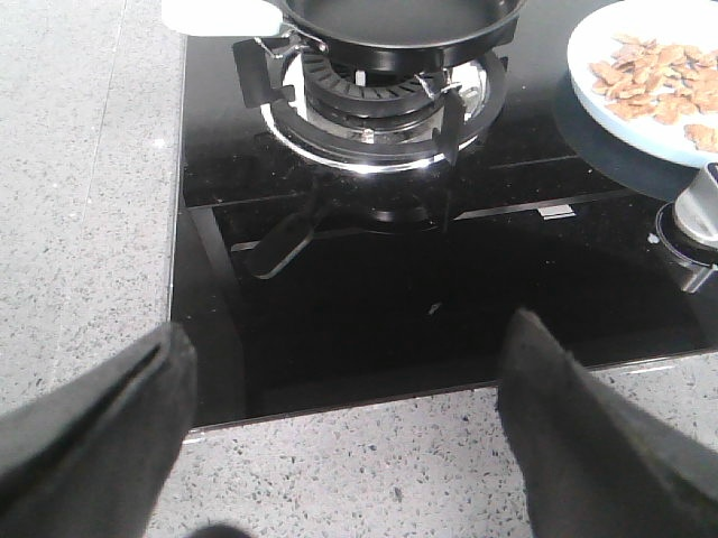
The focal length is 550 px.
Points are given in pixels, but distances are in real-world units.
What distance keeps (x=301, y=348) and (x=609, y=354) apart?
0.527 feet

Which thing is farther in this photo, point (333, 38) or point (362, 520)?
point (333, 38)

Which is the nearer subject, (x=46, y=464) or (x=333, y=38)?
(x=46, y=464)

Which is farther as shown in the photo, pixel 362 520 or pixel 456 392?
pixel 456 392

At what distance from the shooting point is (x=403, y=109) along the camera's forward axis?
0.368 m

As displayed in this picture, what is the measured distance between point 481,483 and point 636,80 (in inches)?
11.91

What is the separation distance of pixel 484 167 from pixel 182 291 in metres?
0.209

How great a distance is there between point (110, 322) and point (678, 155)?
35.6 cm

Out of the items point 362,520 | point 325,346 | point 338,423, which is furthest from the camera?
point 325,346

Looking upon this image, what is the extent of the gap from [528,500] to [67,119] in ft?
1.412

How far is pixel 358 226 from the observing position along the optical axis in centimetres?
34.2

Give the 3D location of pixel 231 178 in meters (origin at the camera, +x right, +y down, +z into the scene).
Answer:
(-0.087, -0.044, 0.372)

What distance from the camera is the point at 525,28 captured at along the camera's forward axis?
0.468 meters

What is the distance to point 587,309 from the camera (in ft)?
0.990

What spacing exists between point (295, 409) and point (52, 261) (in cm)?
18.3

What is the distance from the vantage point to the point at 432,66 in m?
0.325

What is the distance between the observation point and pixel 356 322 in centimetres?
30.2

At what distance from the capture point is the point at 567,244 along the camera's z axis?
0.329 metres

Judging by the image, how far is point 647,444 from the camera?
0.072m

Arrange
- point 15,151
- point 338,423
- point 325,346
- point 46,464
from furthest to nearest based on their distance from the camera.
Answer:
point 15,151 > point 325,346 > point 338,423 > point 46,464

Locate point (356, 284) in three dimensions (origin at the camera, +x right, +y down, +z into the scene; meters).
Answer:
(-0.002, 0.023, 0.317)

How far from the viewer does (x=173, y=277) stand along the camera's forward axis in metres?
0.325

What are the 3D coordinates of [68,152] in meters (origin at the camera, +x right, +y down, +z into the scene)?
(-0.208, -0.065, 0.397)
